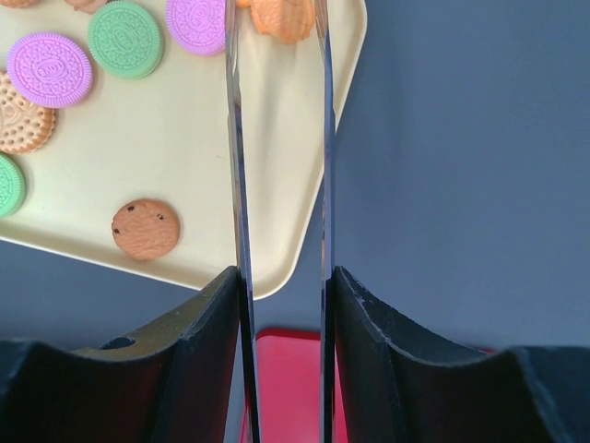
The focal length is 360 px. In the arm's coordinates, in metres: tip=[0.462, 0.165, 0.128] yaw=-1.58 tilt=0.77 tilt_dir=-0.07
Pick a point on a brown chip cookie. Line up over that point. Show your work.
Brown chip cookie: at (146, 229)
Spot straight below the gripper: (279, 237)
Offset right in the image ≈ -0.089 m
Offset up in the image ≈ 0.006 m
Image right, in the arm's axes = (cos(yaw), sin(yaw)) = (cos(-1.58), sin(-1.58)) = (-0.009, -1.000)
Image up, in the arm's axes = (-sin(yaw), cos(yaw)) = (1.000, -0.009)
Move = offset right × image right + offset up × image up = -0.089 × (-0.009, -1.000) + 0.006 × (1.000, -0.009) = (0.007, 0.089) m
New position = tip + move = (0.462, 0.165) + (0.007, 0.089) = (0.469, 0.254) m
Length of the move = √(0.007² + 0.089²) = 0.089 m
Lined up already (within 0.02 m)? 0.089 ≥ 0.02, so no
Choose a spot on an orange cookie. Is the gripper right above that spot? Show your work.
Orange cookie: at (282, 17)
Spot straight below the gripper: (279, 237)
Offset right in the image ≈ 0.000 m
Offset up in the image ≈ 0.135 m
Image right, in the arm's axes = (cos(yaw), sin(yaw)) = (cos(-1.58), sin(-1.58)) = (-0.009, -1.000)
Image up, in the arm's axes = (-sin(yaw), cos(yaw)) = (1.000, -0.009)
Move = offset right × image right + offset up × image up = 0.000 × (-0.009, -1.000) + 0.135 × (1.000, -0.009) = (0.135, -0.001) m
New position = tip + move = (0.462, 0.165) + (0.135, -0.001) = (0.597, 0.164) m
Length of the move = √(0.135² + (-0.001)²) = 0.135 m
Lined up (within 0.02 m)? 0.135 ≥ 0.02, so no
